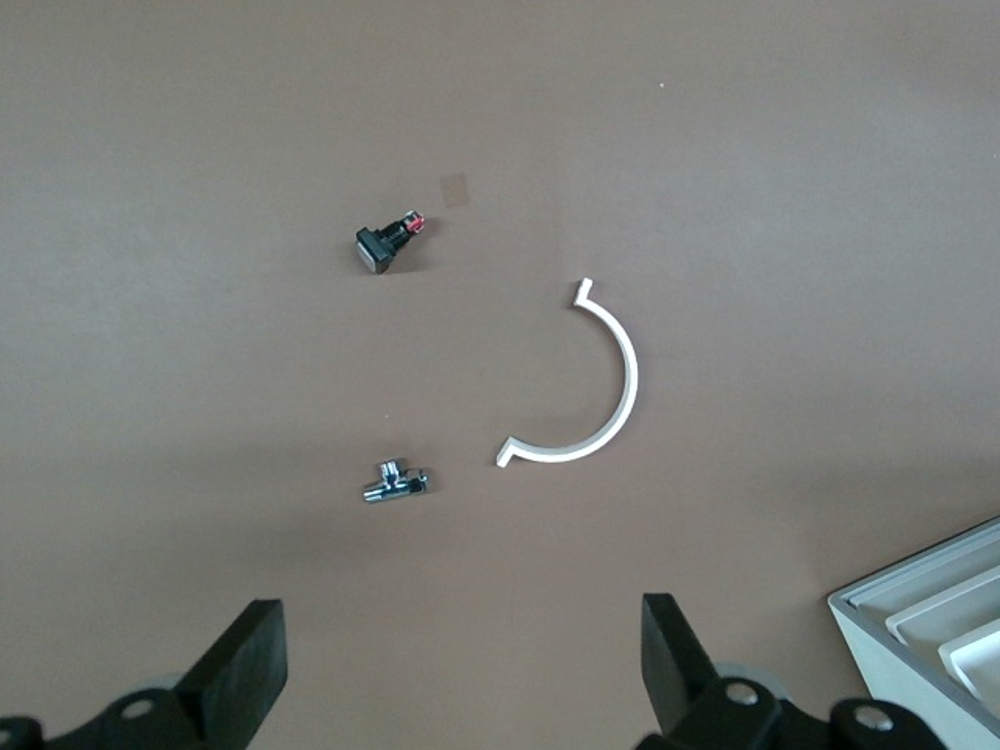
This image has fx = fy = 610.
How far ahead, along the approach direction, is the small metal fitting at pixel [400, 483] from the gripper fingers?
The approach depth from the fingertips to the small metal fitting at pixel [400, 483] is about 40.8 centimetres.
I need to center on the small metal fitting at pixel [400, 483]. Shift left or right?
Relative to the end effector, the small metal fitting at pixel [400, 483] falls on the left.
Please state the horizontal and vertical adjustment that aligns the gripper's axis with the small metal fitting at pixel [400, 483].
The alignment correction needed for the small metal fitting at pixel [400, 483] in the gripper's own frame is 9.0 centimetres to the left and 7.1 centimetres down.
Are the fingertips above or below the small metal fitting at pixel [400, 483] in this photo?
The fingertips appear below the small metal fitting at pixel [400, 483] in the photo.
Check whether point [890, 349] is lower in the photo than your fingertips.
No.
